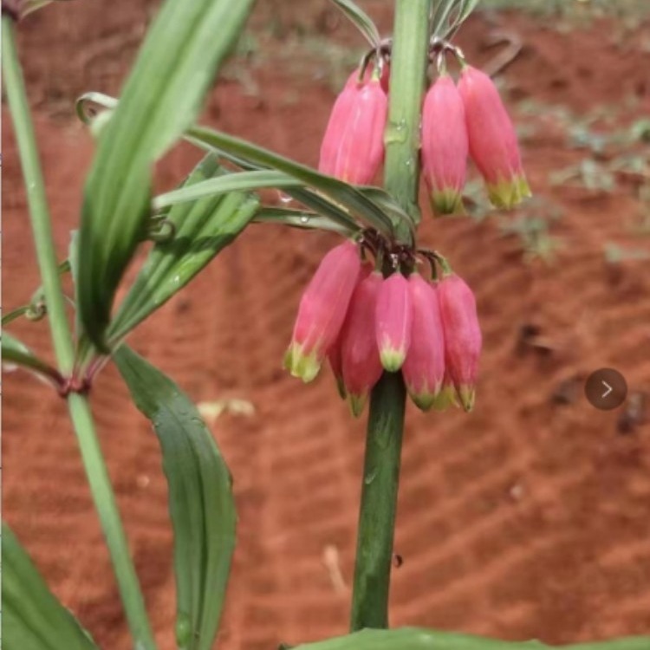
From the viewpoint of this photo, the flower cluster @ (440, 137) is 257 millimetres away.
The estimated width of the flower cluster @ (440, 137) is 36 millimetres.
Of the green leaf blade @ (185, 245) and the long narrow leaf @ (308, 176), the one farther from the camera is the green leaf blade.
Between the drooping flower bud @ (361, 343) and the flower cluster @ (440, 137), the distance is 40 millimetres.
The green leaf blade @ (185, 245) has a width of 12 millimetres.
